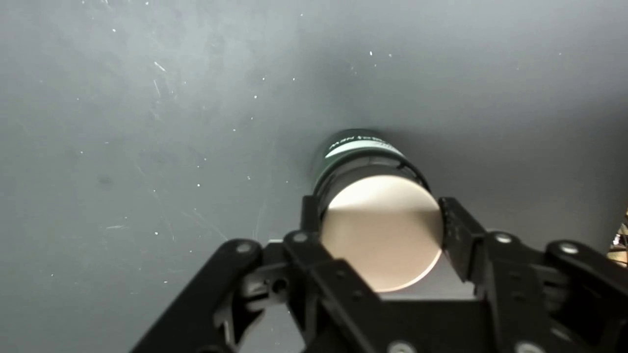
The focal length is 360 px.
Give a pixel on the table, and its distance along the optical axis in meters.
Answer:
(162, 122), 0.265 meters

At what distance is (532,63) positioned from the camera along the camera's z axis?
242 mm

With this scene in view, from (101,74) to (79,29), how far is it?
0.032 metres

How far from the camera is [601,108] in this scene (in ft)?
0.817

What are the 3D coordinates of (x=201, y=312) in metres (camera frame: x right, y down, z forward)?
(-0.028, 0.033, 0.088)

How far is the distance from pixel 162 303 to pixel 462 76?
0.993ft

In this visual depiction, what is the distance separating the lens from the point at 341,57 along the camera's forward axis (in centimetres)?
24.6

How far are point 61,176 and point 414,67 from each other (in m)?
0.279

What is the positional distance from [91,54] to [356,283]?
25.9 centimetres

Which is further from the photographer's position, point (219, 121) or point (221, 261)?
point (219, 121)

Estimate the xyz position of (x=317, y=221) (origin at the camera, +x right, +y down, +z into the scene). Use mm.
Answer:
(0, 17, 138)

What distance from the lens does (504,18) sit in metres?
0.235

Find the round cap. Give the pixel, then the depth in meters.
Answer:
(382, 240), 0.160 meters

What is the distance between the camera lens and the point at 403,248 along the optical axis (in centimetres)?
16.1

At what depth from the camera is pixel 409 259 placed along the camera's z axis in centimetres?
16.2

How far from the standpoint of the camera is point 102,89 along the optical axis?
260 millimetres

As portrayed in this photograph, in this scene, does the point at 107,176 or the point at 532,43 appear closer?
the point at 532,43

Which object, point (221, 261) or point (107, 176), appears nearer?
point (221, 261)

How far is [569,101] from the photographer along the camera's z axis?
24.8 cm
